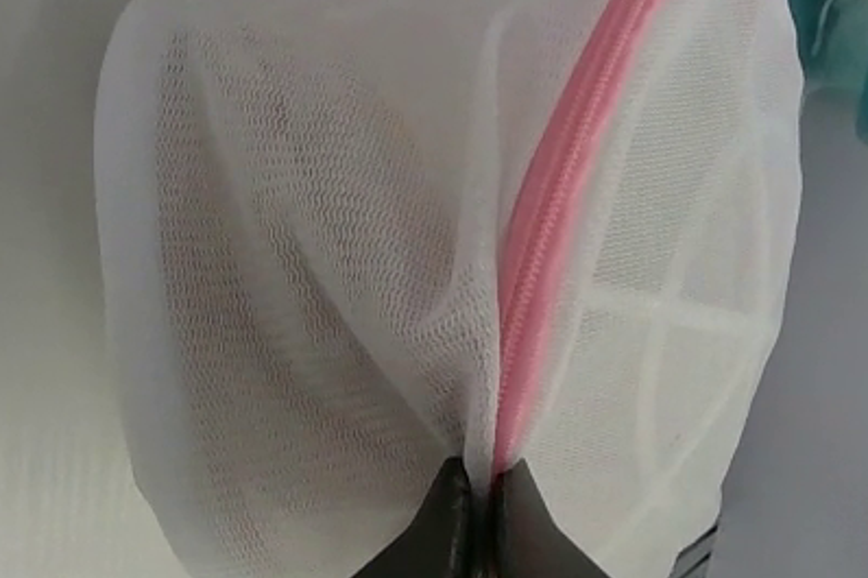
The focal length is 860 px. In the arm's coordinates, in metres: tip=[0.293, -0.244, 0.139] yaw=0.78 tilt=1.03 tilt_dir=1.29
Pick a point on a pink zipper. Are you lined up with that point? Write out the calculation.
Pink zipper: pixel (546, 164)
Going straight down, the gripper lands at: (388, 435)
Error right in the image ≈ 0.015 m
Error up in the image ≈ 0.051 m
Image right, in the arm's axes = (cos(yaw), sin(yaw)) = (cos(0.78), sin(0.78)) = (0.711, 0.703)
Image up, in the arm's axes = (-sin(yaw), cos(yaw)) = (-0.703, 0.711)
Move = error right * image right + error up * image up = 0.015 * (0.711, 0.703) + 0.051 * (-0.703, 0.711) = (-0.025, 0.047) m
Goal = tip + move = (0.293, -0.244) + (-0.025, 0.047) = (0.268, -0.197) m
Length of the move = sqrt((-0.025)^2 + 0.047^2) = 0.053 m
Lined up (within 0.02 m)? 0.053 >= 0.02, so no
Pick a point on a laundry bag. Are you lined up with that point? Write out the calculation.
Laundry bag: pixel (435, 206)
Going straight down, the gripper lands at: (388, 435)
Error right in the image ≈ 0.009 m
Error up in the image ≈ 0.043 m
Image right, in the arm's axes = (cos(yaw), sin(yaw)) = (cos(0.78), sin(0.78)) = (0.711, 0.703)
Image up, in the arm's axes = (-sin(yaw), cos(yaw)) = (-0.703, 0.711)
Move = error right * image right + error up * image up = 0.009 * (0.711, 0.703) + 0.043 * (-0.703, 0.711) = (-0.024, 0.037) m
Goal = tip + move = (0.293, -0.244) + (-0.024, 0.037) = (0.269, -0.207) m
Length of the move = sqrt((-0.024)^2 + 0.037^2) = 0.044 m
Lined up (within 0.02 m)? 0.044 >= 0.02, so no
